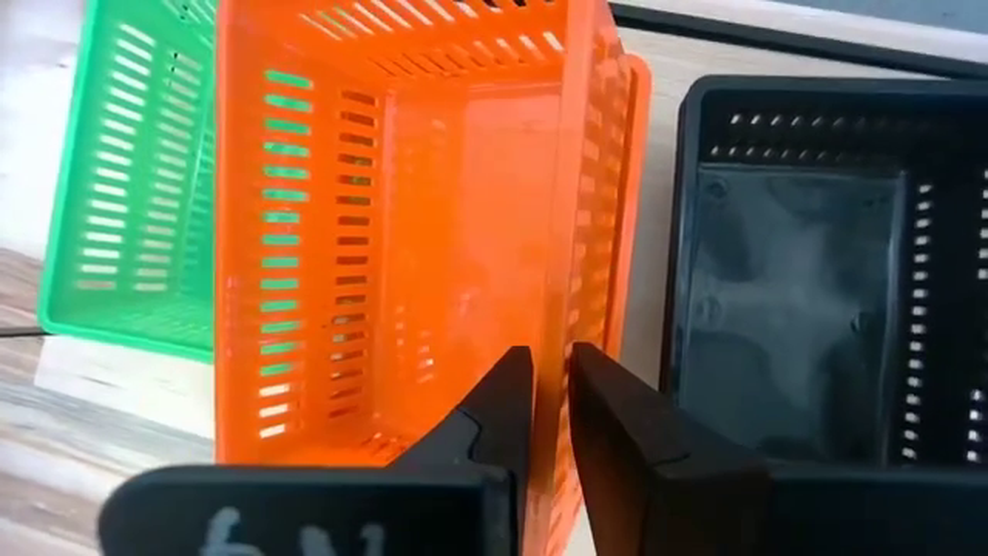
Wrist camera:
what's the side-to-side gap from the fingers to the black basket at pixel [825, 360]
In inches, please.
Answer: Lining my fingers up with the black basket at pixel [825, 360] takes a sideways move of 6in right.
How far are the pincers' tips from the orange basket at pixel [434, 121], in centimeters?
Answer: The separation between the fingertips and the orange basket at pixel [434, 121] measures 10cm.
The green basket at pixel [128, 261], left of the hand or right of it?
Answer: To bring the tool in line with the green basket at pixel [128, 261], nudge it left.
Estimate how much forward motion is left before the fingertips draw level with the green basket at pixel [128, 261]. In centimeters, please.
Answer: In the pointing direction, the distance still to close between the jaws and the green basket at pixel [128, 261] is 12cm.
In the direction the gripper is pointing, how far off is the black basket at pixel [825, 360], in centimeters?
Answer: The gripper's remaining advance to be level with the black basket at pixel [825, 360] is 11cm.
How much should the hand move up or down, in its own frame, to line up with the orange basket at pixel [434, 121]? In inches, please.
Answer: For the arm to point straight at the orange basket at pixel [434, 121], its up/down shift in the end effector's frame is 2in up.
